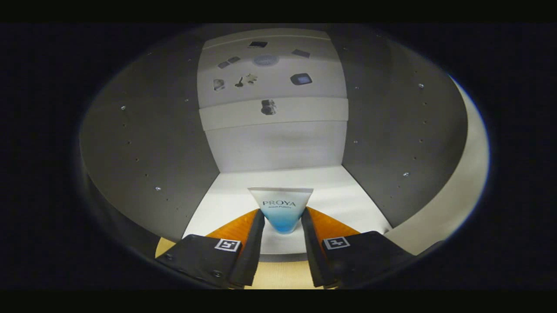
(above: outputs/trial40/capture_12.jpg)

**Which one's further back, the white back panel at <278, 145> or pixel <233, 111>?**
white back panel at <278, 145>

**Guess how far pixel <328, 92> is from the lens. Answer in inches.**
11.2

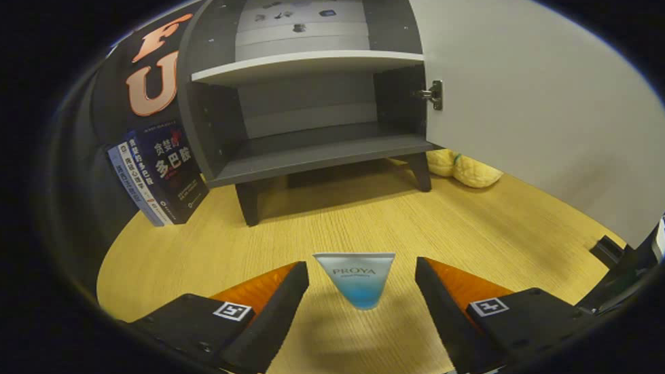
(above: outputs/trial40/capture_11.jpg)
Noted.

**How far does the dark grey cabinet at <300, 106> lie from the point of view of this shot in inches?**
21.8

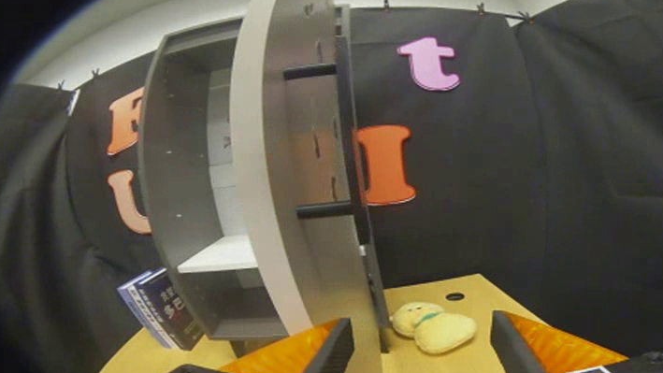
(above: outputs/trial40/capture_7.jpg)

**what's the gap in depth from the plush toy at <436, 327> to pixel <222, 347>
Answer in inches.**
4.8

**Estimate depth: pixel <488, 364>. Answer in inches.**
18.3

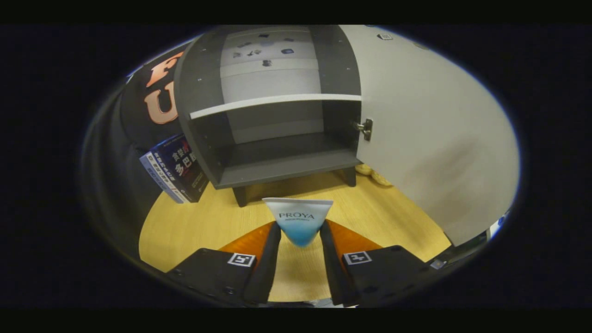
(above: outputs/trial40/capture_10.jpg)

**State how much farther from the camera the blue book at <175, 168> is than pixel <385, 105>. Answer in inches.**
4.9

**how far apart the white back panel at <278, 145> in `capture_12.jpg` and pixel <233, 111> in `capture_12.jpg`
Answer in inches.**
5.9

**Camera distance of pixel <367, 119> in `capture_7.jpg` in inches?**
39.2

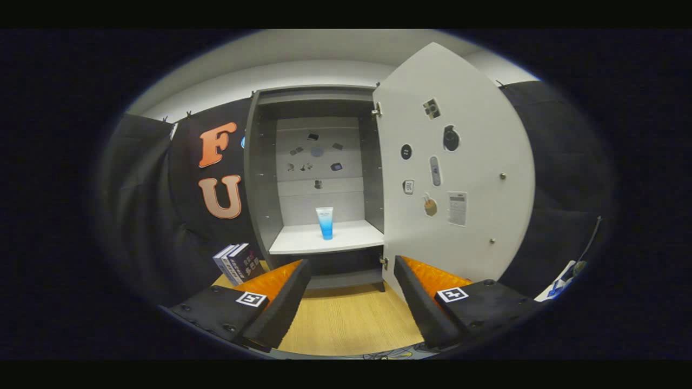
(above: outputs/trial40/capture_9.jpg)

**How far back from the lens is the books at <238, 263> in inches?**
20.4

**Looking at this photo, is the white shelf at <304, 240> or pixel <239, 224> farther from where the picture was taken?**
pixel <239, 224>

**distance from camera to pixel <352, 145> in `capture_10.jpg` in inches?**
16.5

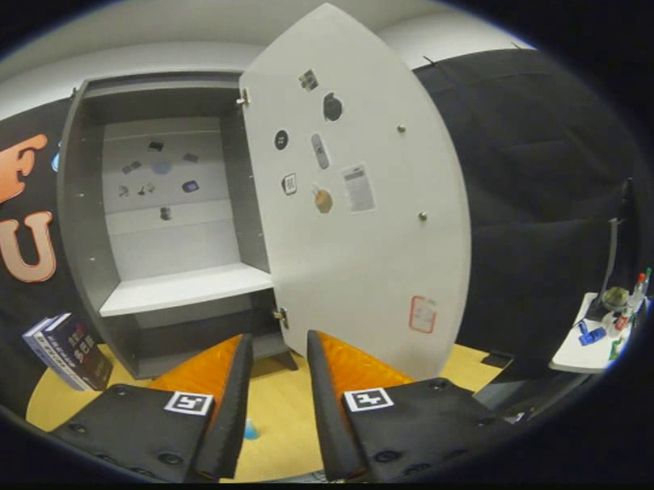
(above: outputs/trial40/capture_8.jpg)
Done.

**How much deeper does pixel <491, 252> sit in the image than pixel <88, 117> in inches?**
23.6

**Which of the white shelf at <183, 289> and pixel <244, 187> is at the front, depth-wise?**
white shelf at <183, 289>

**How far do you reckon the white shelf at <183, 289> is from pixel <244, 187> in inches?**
12.4

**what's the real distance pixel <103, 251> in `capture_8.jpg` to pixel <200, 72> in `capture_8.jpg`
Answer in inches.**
21.4

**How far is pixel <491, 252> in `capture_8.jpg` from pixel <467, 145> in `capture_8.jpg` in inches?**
19.8

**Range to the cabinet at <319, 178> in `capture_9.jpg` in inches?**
28.6

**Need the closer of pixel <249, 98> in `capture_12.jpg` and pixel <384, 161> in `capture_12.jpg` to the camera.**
pixel <384, 161> in `capture_12.jpg`

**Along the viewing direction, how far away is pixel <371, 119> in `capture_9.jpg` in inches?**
22.9

